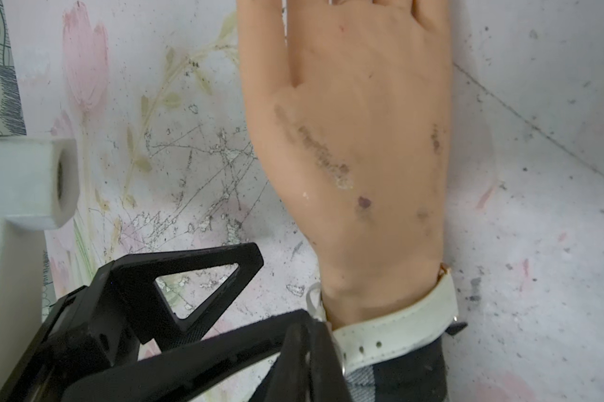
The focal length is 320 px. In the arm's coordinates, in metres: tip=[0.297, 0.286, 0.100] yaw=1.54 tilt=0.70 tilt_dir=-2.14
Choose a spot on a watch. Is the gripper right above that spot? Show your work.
Watch: pixel (399, 327)
Where the gripper would land: (356, 292)
Error right in the image ≈ 0.014 m
Error up in the image ≈ -0.013 m
Image right, in the arm's axes = (cos(yaw), sin(yaw)) = (cos(1.54), sin(1.54)) = (0.031, 1.000)
Image up, in the arm's axes = (-sin(yaw), cos(yaw)) = (-1.000, 0.031)
Move = error right × image right + error up × image up = 0.014 × (0.031, 1.000) + (-0.013) × (-1.000, 0.031) = (0.013, 0.014) m
Goal = tip + move = (0.297, 0.286) + (0.013, 0.014) = (0.310, 0.300) m
Length of the move = √(0.013² + 0.014²) = 0.019 m
Lined up (within 0.02 m)? 0.019 < 0.02, so yes
